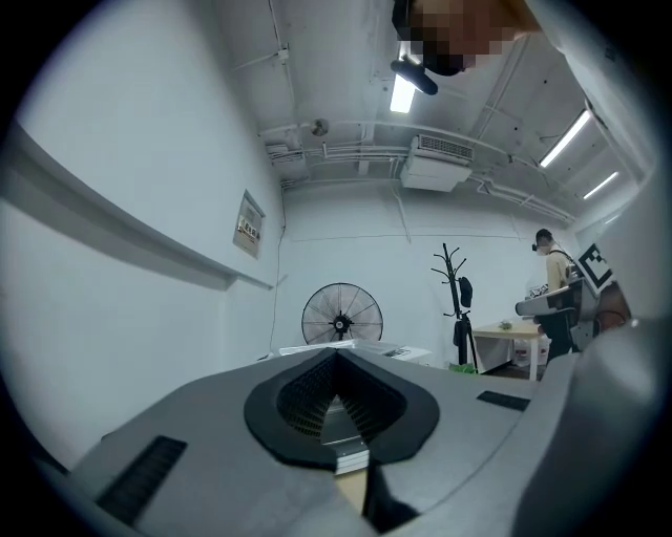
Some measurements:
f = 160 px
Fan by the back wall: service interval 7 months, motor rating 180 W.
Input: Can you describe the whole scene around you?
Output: You are in a white-walled room with pipes, long bright lights and an air conditioning unit overhead. A large round fan and a black coat rack stand toward the back, and a person stands near a table on the right. Another person leans in at the top, with their face pixelated, and grey gripper parts fill the foreground.
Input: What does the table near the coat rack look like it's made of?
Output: Light-coloured wood
Input: Say the depth of the spot at pixel (221, 230).
Output: About 1.01 meters.
Input: Can you tell how far the standing fan at (341, 314) is from the camera?
Output: About 1.51 meters.
Input: Looking at this photo, would you say the spot at pixel (291, 131) is nearer to the camera than the spot at pixel (386, 222)? Return a boolean.
Output: True
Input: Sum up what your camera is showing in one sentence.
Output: A wide fisheye view looks past a grey gripper into a white room with a big fan, a coat rack, a table and two people.
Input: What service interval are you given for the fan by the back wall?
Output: The fan's service interval is 7 months.
Input: Compute the depth of the spot at pixel (265, 290) in camera coordinates.
Output: About 1.74 meters.
